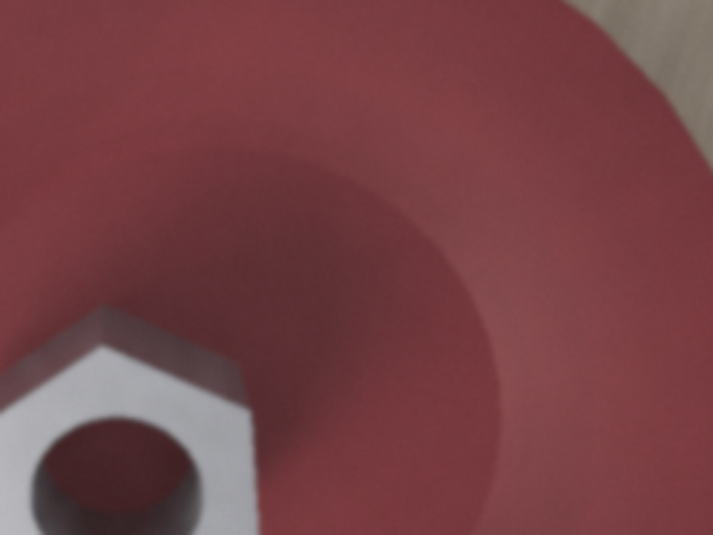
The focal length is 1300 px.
Along the camera's viewing axis, the plate at (286,220) is 19 cm out.
The estimated distance from the surface at (679,228) to the plate at (286,220) is 5 cm.
In the real scene, the surface at (705,199) and the surface at (41,516) are separated by 10 cm, point to point.
The surface at (679,228) has a depth from the camera of 19 cm.
The direct distance between the surface at (21,317) and the surface at (332,142) works out to 5 cm.
The range from the camera to the surface at (579,283) is 19 cm.
Along the camera's viewing axis, the surface at (21,317) is 19 cm out.
